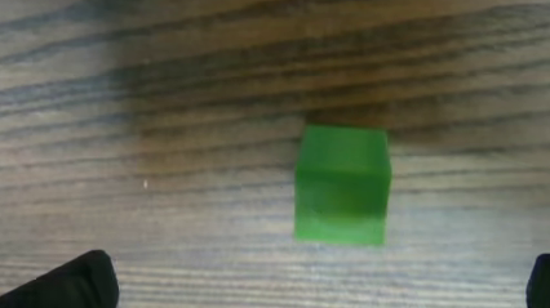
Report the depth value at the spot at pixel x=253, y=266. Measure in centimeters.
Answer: roughly 16.6 cm
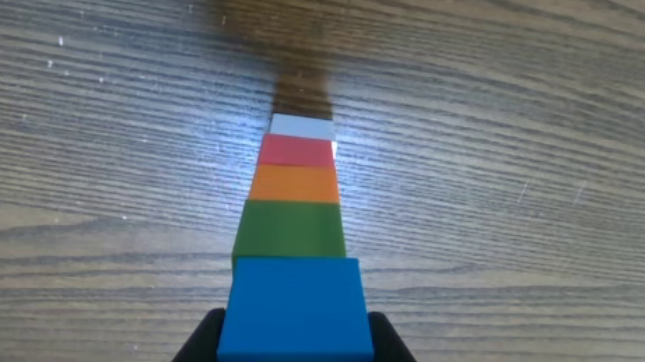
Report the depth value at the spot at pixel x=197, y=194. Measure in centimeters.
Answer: roughly 20.9 cm
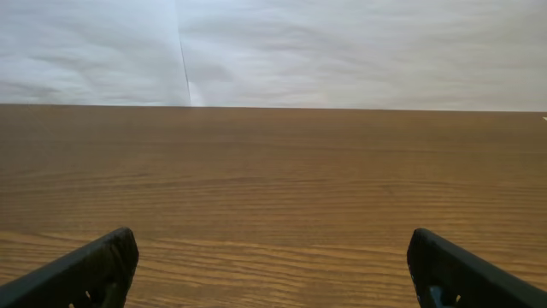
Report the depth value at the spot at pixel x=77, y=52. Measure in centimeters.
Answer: roughly 60.3 cm
